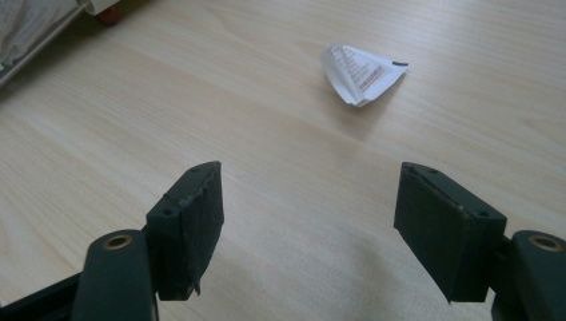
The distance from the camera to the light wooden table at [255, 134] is 0.157 m.
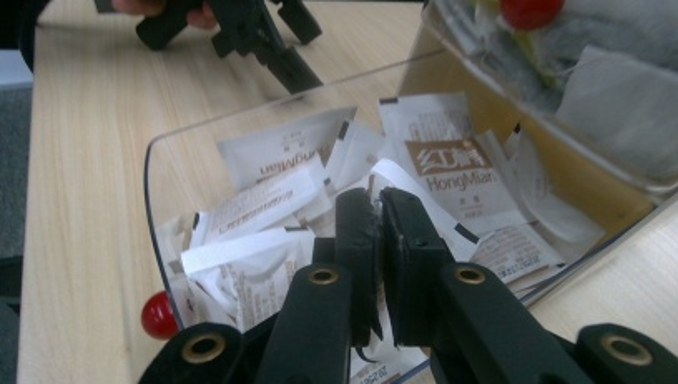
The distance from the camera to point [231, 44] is 0.232 m.
